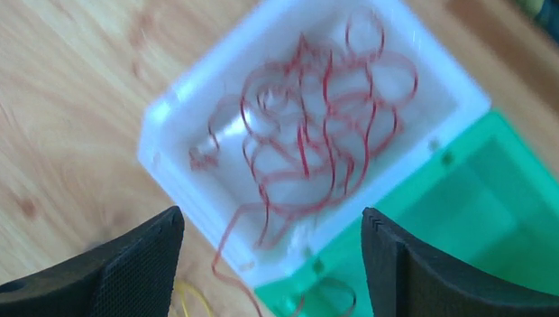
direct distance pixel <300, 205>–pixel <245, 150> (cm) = 5.7
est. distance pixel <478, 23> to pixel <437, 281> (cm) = 23.0
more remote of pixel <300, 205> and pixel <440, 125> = pixel <300, 205>
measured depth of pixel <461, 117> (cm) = 19.8
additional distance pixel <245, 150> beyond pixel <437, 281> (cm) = 21.1
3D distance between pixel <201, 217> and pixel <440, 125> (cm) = 15.7
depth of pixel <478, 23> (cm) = 25.1
